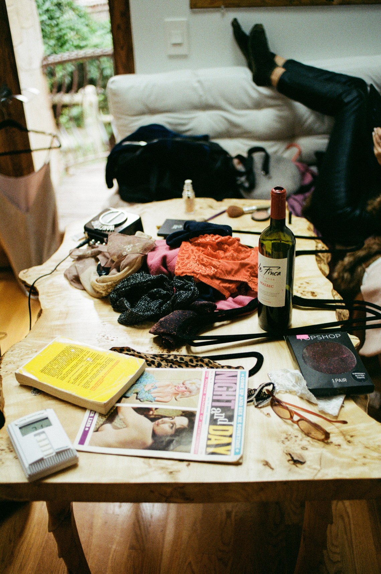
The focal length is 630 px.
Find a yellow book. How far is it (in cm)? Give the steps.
Location: (82, 373)
Edge pixels: (19, 368), (137, 378)
Apparent size = sqrt((137 - 19)^2 + (378 - 368)^2) = 118 px
Real size: about 21.3 cm
Distance = focal length * real size / apparent size = 630 * 21.3 / 118 = 113.7 cm
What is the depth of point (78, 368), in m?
1.159
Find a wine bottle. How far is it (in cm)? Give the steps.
Location: (275, 268)
Edge pixels: (274, 332), (278, 187)
Apparent size = sqrt((278 - 274)^2 + (332 - 187)^2) = 145 px
Real size: about 27.4 cm
Distance = focal length * real size / apparent size = 630 * 27.4 / 145 = 119.0 cm
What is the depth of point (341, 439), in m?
1.041
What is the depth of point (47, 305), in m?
1.423
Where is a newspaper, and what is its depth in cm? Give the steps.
Location: (174, 416)
Edge pixels: (77, 434), (245, 406)
Apparent size = sqrt((245 - 77)^2 + (434 - 406)^2) = 170 px
Real size: about 28.6 cm
Distance = focal length * real size / apparent size = 630 * 28.6 / 170 = 106.0 cm
